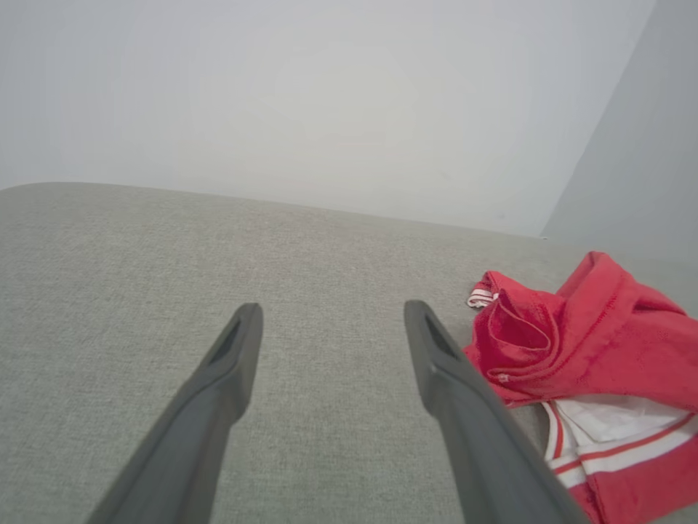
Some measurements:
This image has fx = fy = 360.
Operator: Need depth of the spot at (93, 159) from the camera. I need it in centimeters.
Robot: Roughly 59.9 cm
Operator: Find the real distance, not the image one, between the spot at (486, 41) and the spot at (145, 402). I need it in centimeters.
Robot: Roughly 65.9 cm
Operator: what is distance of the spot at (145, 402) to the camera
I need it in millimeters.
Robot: Roughly 206 mm
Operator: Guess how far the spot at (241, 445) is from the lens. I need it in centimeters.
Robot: Roughly 19.8 cm
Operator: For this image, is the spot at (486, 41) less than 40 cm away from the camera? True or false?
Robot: False
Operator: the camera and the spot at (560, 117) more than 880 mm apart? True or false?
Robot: False
